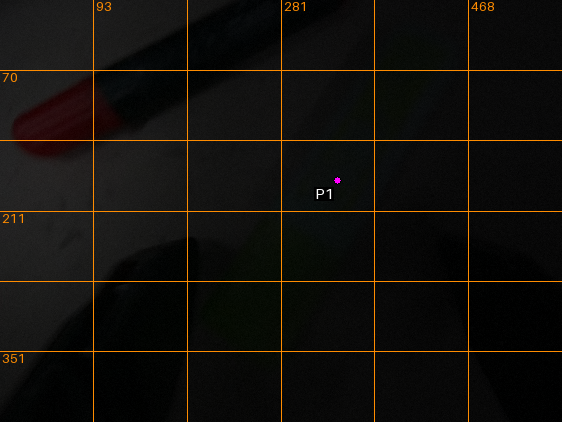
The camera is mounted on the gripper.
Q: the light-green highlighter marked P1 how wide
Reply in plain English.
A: Maybe 2.3 centimeters.
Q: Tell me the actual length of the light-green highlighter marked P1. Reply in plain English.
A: Best guess, 10.8 centimeters.
